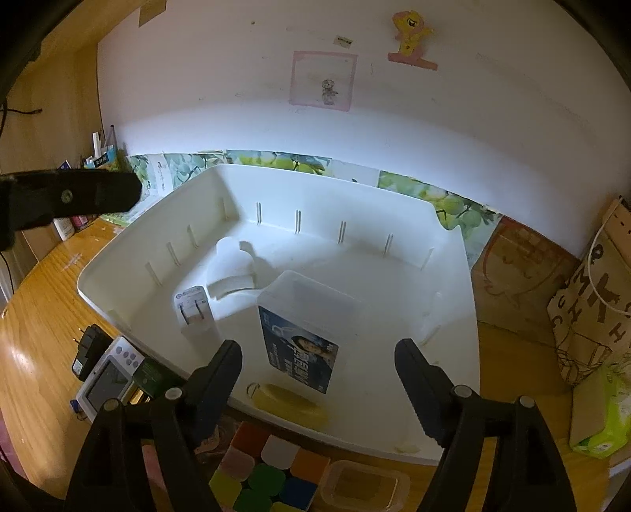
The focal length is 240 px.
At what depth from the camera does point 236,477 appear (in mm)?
92

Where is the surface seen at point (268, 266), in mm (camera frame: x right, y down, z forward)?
(-59, -13, 276)

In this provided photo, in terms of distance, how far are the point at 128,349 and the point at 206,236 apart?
0.189m

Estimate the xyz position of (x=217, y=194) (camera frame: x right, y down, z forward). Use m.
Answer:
(-0.142, -0.115, 0.301)

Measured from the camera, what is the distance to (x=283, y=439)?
0.369 ft

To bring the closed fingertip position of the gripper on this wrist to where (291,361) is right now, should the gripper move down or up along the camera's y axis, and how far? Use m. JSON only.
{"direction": "down", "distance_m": 0.021}

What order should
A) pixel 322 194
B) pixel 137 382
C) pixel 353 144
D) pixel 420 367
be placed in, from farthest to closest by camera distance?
pixel 322 194, pixel 353 144, pixel 137 382, pixel 420 367

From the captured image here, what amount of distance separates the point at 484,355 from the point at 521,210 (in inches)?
6.88

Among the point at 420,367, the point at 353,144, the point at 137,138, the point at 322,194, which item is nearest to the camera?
the point at 420,367

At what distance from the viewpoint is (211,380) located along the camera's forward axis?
7.7cm

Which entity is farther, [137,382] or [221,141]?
[221,141]

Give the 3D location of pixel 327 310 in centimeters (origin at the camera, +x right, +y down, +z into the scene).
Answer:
(0.4, 1.8, 13.2)

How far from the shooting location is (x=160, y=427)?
0.169 feet

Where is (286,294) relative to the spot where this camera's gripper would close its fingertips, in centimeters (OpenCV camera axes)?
(-2.0, -2.7, 0.9)

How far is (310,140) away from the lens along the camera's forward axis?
253mm

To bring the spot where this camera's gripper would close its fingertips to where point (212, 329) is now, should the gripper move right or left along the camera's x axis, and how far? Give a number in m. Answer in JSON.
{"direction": "left", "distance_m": 0.078}

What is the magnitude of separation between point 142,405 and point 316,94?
0.972ft

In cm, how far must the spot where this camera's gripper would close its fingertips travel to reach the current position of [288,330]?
2.1

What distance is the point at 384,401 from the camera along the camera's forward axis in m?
0.180

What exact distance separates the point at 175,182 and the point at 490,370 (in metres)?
0.550

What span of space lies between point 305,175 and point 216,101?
0.173 meters

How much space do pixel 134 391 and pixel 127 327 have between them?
0.087 m

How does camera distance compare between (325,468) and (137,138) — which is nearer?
(325,468)

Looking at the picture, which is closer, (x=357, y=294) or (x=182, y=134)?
(x=357, y=294)

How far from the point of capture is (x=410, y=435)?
0.155 meters

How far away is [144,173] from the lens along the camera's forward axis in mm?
377

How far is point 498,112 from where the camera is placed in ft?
0.501
